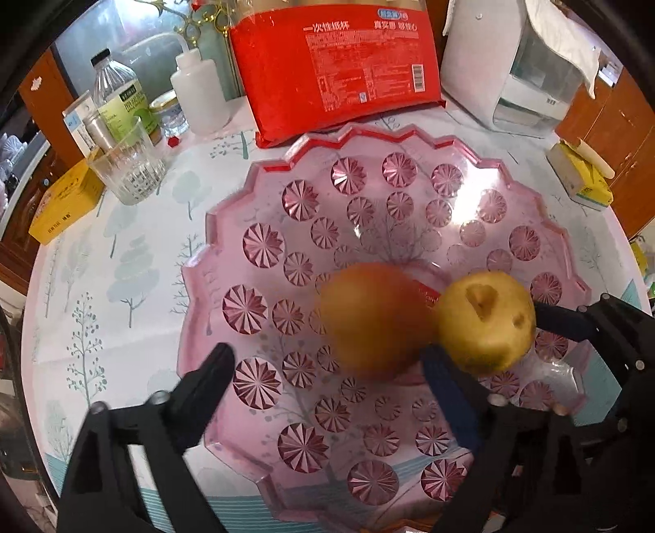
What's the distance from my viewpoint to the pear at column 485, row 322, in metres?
The depth is 0.118 m.
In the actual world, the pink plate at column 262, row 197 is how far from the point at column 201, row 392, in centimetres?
I'd say 12.5 cm.
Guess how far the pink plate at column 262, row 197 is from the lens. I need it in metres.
Looks like 0.157 m.
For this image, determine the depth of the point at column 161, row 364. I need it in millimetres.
About 166 mm.
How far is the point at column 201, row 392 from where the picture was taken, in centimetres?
7.3 cm or so.
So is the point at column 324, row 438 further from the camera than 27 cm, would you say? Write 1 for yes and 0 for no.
0
